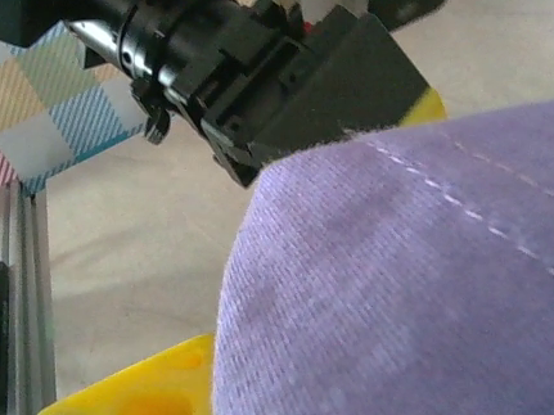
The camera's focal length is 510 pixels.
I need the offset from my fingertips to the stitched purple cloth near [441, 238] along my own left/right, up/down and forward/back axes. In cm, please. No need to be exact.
3 centimetres right, 4 centimetres up and 1 centimetre back
